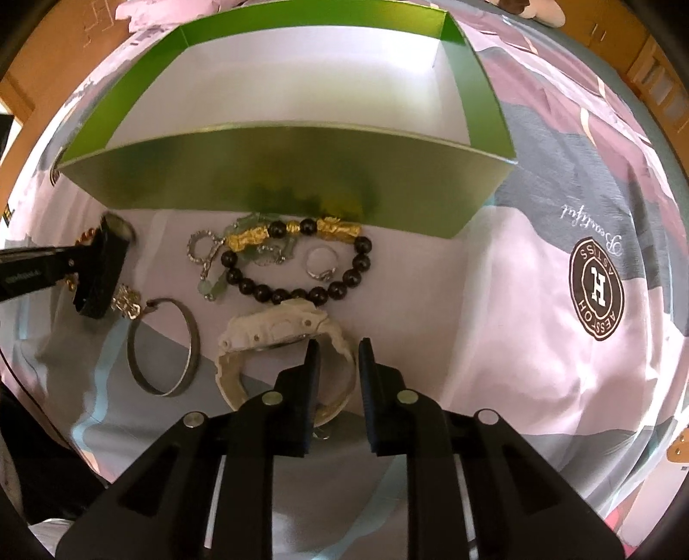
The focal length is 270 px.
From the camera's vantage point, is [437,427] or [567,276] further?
[567,276]

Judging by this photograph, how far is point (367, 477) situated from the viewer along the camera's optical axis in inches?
4.30

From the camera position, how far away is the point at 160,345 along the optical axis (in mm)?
129

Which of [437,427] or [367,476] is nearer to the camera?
[437,427]

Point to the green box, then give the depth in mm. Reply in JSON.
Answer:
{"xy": [280, 172], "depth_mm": 106}

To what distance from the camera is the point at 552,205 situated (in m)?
0.147

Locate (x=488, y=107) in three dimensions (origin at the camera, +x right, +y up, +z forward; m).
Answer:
(0.069, 0.081, 0.090)

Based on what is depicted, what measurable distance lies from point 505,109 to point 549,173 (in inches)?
2.95

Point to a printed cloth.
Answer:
[597, 289]

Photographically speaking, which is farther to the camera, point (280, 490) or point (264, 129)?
point (280, 490)

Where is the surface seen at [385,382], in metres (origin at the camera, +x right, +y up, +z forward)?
(0.016, -0.035, 0.087)

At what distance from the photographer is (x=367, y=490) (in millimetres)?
107

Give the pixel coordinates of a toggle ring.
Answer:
(200, 250)

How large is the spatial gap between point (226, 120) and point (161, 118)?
8.9 centimetres

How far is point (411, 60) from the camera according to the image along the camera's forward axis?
0.185m

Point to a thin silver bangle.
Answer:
(164, 349)

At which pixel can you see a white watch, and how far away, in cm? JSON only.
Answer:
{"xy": [276, 328], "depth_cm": 11.1}

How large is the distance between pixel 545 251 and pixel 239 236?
0.621ft

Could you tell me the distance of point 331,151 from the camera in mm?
89

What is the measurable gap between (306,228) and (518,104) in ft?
0.800

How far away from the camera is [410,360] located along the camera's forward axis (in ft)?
0.407

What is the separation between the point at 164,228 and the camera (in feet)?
0.487

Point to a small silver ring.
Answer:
(321, 263)
